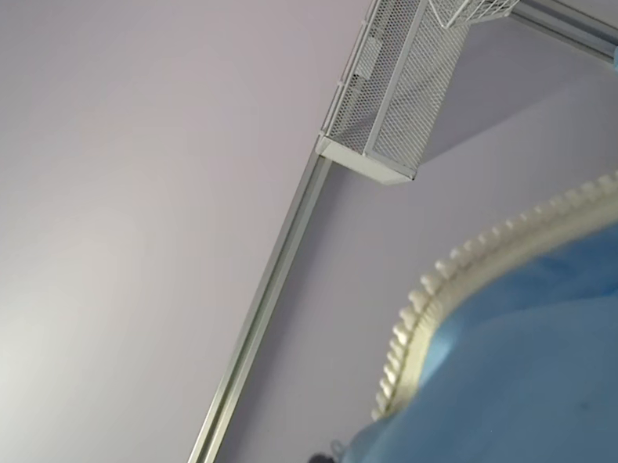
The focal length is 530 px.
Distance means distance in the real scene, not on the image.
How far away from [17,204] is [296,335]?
383mm

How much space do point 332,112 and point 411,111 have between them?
0.490ft

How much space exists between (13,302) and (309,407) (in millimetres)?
388

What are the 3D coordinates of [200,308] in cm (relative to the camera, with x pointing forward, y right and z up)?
(67.9, -13.2, -8.7)

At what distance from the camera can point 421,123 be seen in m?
0.517

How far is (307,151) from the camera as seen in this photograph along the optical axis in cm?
67.1

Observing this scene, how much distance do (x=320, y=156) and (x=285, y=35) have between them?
0.158 m

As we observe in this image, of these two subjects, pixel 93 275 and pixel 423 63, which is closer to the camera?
pixel 423 63

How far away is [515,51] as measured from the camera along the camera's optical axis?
0.671 metres

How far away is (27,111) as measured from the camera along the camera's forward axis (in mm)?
678

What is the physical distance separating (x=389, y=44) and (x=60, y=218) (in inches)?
18.16

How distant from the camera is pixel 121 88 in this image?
26.54 inches

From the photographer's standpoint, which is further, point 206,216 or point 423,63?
point 206,216

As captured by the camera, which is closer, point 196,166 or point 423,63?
point 423,63

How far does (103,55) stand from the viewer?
0.674 m

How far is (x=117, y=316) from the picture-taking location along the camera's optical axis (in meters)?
0.681

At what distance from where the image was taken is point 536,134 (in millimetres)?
675

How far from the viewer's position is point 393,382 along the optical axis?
10.2 centimetres

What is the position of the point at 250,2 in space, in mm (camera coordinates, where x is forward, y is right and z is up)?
(667, -74, 281)

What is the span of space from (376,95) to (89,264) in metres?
0.410

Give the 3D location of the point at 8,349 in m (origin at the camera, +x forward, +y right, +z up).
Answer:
(0.684, -0.367, -0.132)
